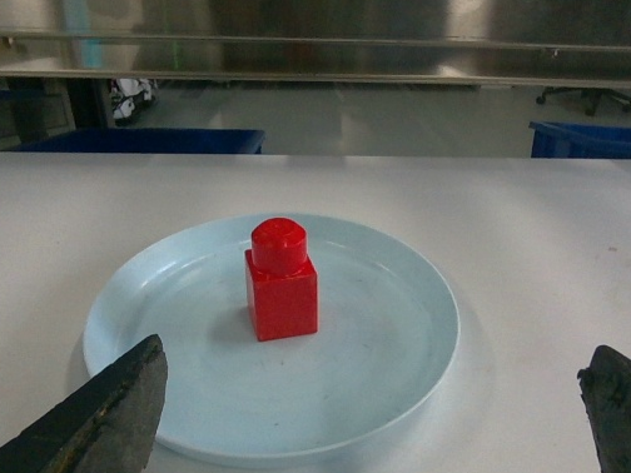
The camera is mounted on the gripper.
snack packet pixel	not in the image
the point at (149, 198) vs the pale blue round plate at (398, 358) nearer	the pale blue round plate at (398, 358)
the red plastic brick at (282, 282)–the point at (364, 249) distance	9.5 cm
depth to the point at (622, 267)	34.1 cm
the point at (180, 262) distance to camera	31.2 cm
